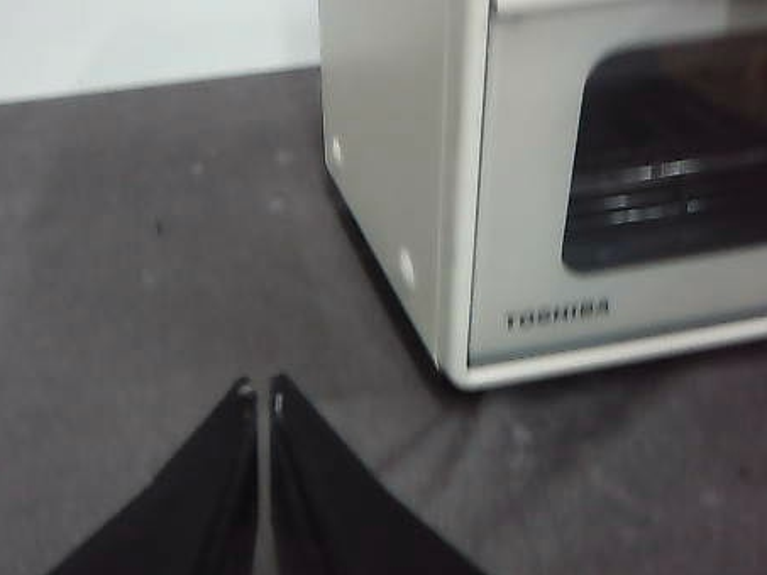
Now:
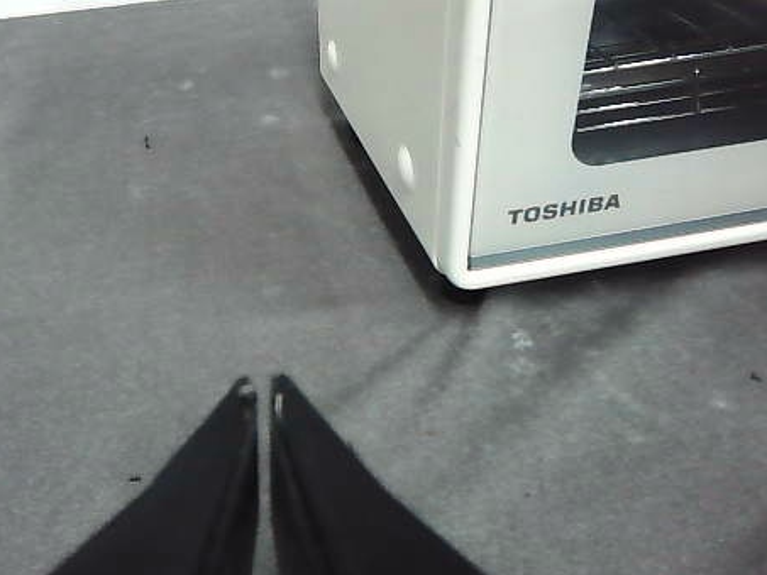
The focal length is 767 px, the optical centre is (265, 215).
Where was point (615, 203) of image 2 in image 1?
[605, 308]
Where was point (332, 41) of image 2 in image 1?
[336, 138]
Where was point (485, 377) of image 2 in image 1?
[485, 474]
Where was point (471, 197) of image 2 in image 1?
[469, 303]
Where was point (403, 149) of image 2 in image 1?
[404, 251]
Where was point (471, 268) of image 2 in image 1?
[471, 367]
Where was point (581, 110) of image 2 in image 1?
[569, 224]
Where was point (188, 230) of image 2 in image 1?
[200, 319]
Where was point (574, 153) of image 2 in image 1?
[564, 264]
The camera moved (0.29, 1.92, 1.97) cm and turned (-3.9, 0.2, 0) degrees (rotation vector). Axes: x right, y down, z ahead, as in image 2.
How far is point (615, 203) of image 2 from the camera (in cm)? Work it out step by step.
Same point in image 1: (605, 308)
Lens distortion: small
With the camera's turn undone = (605, 308) rotated by (3.9, -0.2, 0) degrees = (600, 255)
Parallax in y = 255 − 203 = 52 px
Pixels from centre = 255 − 215 = 40 px
Depth = (focal length × move down − pixels from centre × move ahead) / parallax = (767 × 1.92 − 40 × 1.97) / 52 = (1472.64 − 78.8) / 52 = 1393.84 / 52 = 26.8 cm
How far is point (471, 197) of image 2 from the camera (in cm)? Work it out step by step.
Same point in image 1: (469, 303)
Lens distortion: small
With the camera's turn undone = (469, 303) rotated by (3.9, -0.2, 0) degrees = (465, 250)
Parallax in y = 250 − 197 = 53 px
Pixels from centre = 250 − 215 = 35 px
Depth = (focal length × move down − pixels from centre × move ahead) / parallax = (767 × 1.92 − 35 × 1.97) / 53 = (1472.64 − 68.95) / 53 = 1403.69 / 53 = 26.5 cm
